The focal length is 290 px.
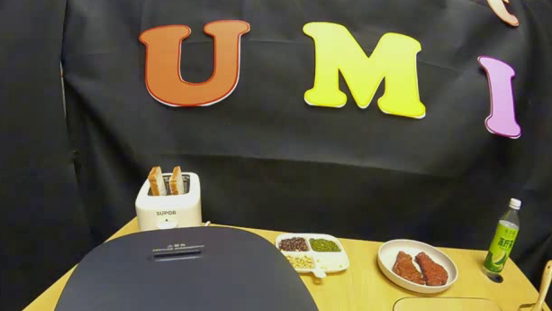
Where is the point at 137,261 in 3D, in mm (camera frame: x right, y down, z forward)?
(-128, 108, 226)

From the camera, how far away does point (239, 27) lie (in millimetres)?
715

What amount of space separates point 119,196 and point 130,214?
7.7cm

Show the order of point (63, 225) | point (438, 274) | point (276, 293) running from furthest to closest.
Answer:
point (63, 225)
point (438, 274)
point (276, 293)

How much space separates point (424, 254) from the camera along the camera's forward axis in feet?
1.89

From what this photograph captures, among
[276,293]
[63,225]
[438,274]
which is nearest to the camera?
[276,293]

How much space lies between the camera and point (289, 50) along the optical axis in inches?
28.33

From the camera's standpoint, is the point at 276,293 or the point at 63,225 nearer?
the point at 276,293

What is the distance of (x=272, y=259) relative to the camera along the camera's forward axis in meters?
0.25

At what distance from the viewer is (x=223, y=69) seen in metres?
0.73

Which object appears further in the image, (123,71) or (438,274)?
(123,71)

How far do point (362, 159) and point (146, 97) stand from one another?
1.997ft

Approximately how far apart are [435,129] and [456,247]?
0.40 meters

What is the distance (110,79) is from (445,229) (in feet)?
3.58

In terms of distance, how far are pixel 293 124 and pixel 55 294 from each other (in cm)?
68.6

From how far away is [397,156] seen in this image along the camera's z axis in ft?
2.46

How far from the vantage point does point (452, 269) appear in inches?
19.75

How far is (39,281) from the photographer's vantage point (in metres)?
0.58

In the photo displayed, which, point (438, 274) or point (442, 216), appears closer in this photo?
point (438, 274)

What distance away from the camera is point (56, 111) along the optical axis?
2.219 feet

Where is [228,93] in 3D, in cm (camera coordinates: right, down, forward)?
(-11.6, -18.8, 73.0)

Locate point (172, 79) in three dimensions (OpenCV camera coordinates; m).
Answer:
(-0.266, -0.248, 0.729)

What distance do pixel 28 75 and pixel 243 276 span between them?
86.4 centimetres
